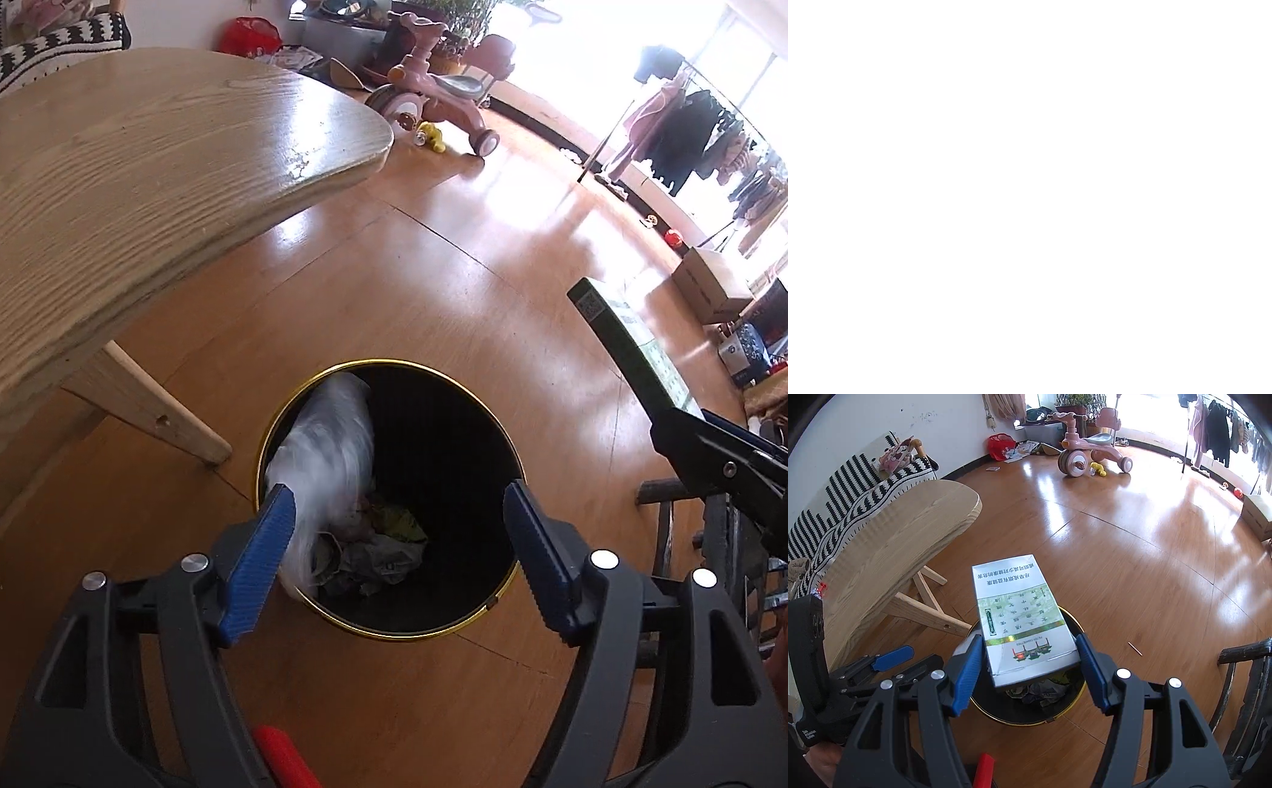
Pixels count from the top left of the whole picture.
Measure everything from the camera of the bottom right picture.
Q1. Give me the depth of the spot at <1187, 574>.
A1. roughly 614 mm

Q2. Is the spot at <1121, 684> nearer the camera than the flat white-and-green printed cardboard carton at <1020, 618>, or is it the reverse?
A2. the spot at <1121, 684>

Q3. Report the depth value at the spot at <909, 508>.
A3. roughly 366 mm

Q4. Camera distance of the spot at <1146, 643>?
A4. roughly 520 mm

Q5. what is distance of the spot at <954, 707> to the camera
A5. roughly 59 mm

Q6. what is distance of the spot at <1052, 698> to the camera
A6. roughly 438 mm

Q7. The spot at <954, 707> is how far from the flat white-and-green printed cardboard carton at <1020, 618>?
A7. roughly 76 mm

